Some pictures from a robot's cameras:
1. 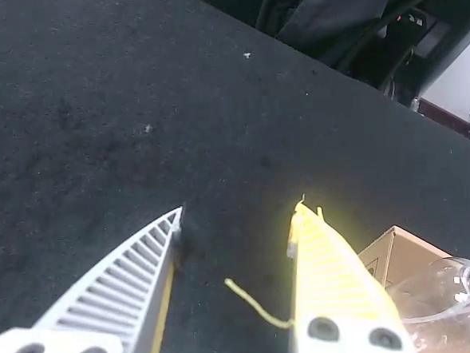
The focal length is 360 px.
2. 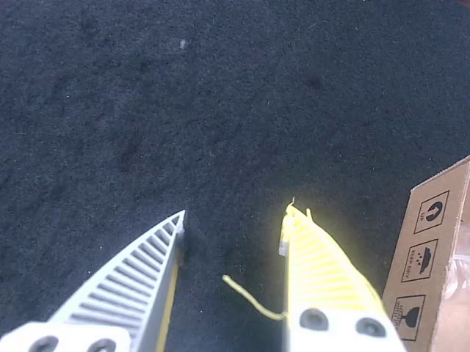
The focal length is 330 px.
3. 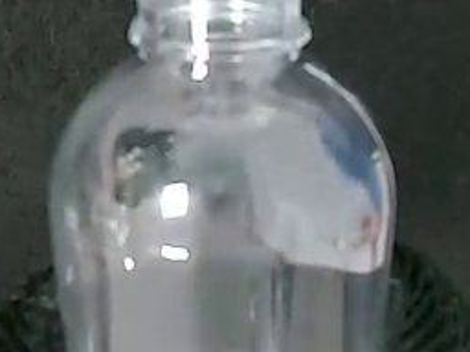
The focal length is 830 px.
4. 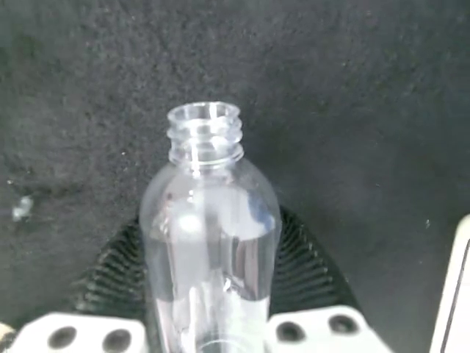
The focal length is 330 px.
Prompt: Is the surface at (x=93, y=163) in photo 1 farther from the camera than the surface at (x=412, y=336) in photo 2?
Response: Yes.

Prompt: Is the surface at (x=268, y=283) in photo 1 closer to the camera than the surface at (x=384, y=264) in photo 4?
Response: No.

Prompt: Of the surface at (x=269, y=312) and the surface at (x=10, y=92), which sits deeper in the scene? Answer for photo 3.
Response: The surface at (x=10, y=92).

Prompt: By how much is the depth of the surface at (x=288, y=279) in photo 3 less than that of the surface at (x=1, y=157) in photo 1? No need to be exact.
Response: 7 inches.

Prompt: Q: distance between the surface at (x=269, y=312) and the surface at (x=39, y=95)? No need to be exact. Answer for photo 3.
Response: 4 inches.

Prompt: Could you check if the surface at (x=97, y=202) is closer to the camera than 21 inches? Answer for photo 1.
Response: Yes.

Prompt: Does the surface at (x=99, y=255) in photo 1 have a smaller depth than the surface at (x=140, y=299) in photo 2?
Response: No.

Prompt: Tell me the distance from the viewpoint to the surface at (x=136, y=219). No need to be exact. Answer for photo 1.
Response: 11 inches.

